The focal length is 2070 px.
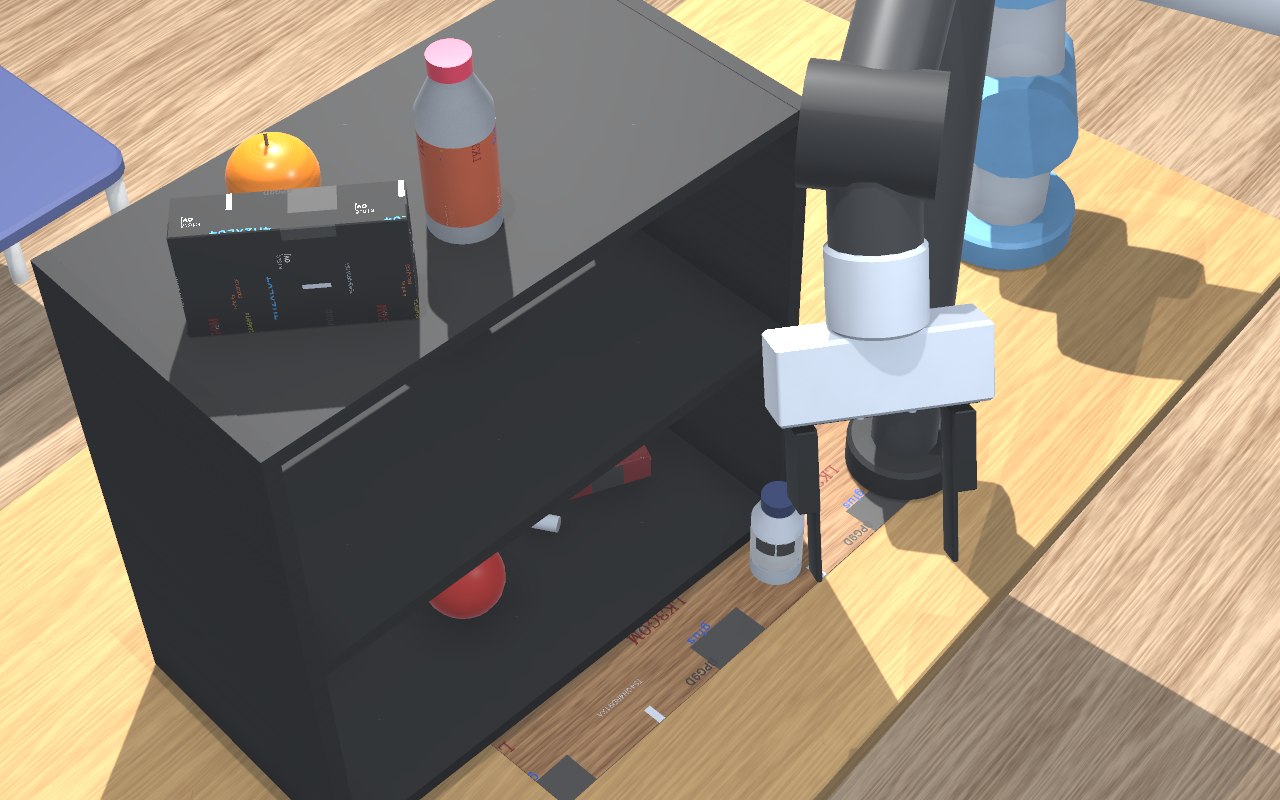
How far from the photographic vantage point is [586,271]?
169.9 centimetres

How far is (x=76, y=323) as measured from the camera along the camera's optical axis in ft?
4.557

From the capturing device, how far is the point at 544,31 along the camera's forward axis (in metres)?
1.558

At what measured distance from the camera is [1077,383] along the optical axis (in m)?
1.930

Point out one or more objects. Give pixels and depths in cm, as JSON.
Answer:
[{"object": "bottle", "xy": [776, 536], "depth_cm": 172.3}]

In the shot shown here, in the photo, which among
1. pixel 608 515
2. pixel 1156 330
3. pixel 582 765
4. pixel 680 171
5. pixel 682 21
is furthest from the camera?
pixel 682 21

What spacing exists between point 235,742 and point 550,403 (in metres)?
0.379

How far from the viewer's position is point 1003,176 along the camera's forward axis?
1.962 meters

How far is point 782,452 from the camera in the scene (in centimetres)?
175.8

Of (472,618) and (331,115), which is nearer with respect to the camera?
(331,115)

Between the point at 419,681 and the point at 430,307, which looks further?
the point at 419,681

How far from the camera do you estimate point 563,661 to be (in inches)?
66.99

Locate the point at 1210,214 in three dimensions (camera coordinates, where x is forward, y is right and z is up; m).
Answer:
(2.088, 0.575, 0.187)

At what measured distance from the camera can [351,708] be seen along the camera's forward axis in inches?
65.85

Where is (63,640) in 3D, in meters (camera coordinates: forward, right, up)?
(1.742, -0.484, -0.202)

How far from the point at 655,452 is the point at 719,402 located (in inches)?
3.94

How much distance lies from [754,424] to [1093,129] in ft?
6.531

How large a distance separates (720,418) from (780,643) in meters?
0.206
